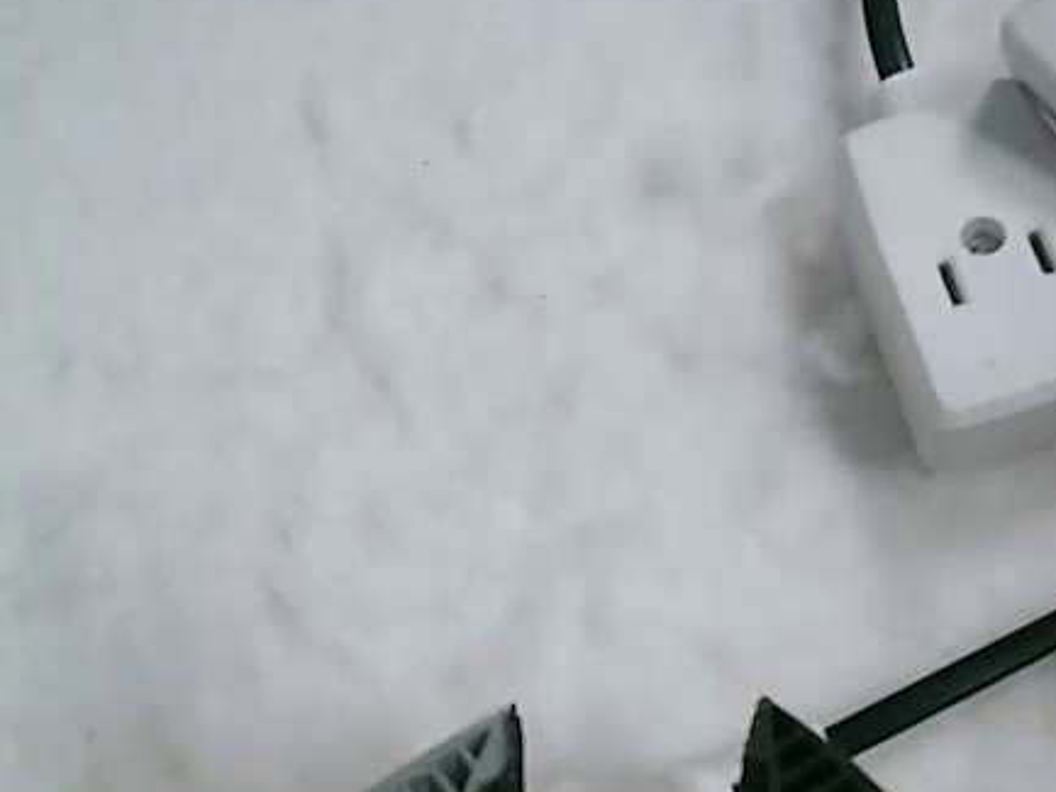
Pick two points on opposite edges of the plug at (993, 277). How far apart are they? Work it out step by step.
Real span: about 4.4 cm
Endpoints: (932, 113), (1053, 437)
Apparent span = sqrt((1053 - 932)^2 + (437 - 113)^2) = 346 px
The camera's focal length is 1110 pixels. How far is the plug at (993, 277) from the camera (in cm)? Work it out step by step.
Distance = focal length * real span / apparent span = 1110 * 4.4 / 346 = 14.1 cm
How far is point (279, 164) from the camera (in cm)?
18.2
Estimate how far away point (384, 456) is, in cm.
16.5
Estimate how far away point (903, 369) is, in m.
0.14
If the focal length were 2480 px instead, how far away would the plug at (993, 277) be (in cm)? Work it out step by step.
Distance = focal length * real span / apparent span = 2480 * 4.4 / 346 = 31.5 cm
